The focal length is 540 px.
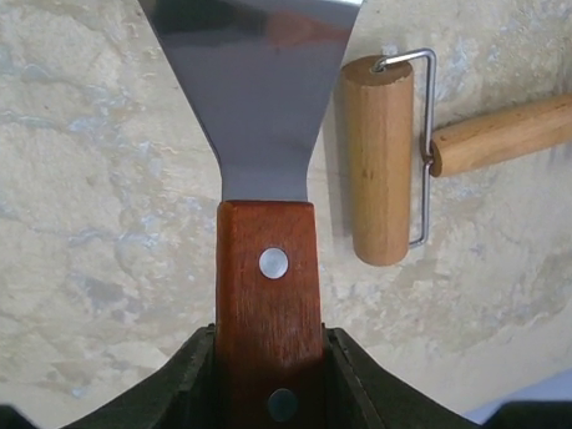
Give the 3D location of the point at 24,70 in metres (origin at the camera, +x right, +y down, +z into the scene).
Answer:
(-0.095, -0.052, 0.195)

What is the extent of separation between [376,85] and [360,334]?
19.6 centimetres

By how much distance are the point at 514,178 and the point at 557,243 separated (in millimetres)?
92

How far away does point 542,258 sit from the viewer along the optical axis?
0.388 m

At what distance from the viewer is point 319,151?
0.262m

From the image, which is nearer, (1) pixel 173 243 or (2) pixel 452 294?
(1) pixel 173 243

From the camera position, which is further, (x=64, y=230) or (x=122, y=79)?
(x=64, y=230)

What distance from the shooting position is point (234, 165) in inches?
5.41

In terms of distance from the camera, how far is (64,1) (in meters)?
0.186

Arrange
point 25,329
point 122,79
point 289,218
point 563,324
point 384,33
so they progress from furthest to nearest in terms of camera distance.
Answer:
point 563,324, point 25,329, point 384,33, point 122,79, point 289,218

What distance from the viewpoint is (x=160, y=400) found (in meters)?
0.083

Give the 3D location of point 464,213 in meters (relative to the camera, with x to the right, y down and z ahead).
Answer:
(0.108, 0.000, 0.328)

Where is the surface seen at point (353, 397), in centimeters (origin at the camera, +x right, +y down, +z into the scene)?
(1.1, 2.9, 8.5)

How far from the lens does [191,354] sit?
0.353ft

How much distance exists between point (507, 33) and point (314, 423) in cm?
22.3

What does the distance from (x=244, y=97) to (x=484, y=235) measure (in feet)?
0.813

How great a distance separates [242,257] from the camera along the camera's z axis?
0.124 meters

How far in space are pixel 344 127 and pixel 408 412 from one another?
0.194 m

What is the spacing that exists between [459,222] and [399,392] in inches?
10.22

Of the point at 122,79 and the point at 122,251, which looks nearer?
the point at 122,79

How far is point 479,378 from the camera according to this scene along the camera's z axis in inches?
18.23

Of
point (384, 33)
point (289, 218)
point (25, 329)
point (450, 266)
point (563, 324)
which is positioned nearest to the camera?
point (289, 218)

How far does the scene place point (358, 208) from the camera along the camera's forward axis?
266mm
